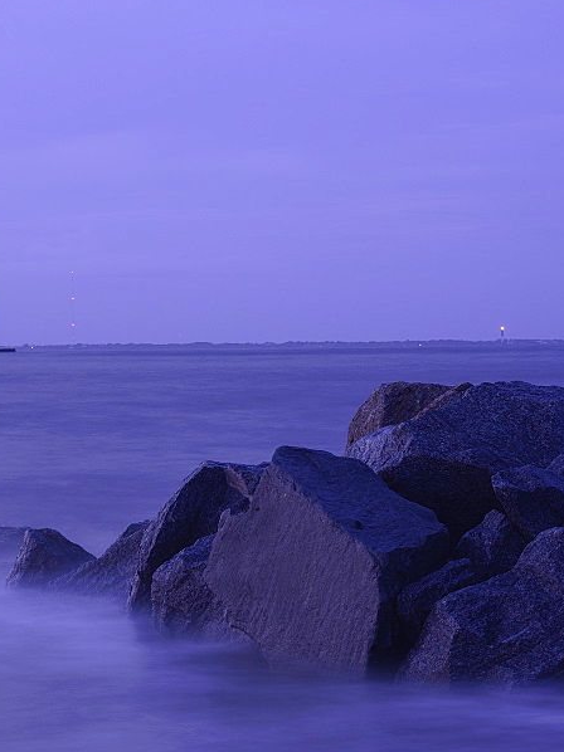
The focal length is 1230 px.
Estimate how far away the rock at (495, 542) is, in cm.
571.9
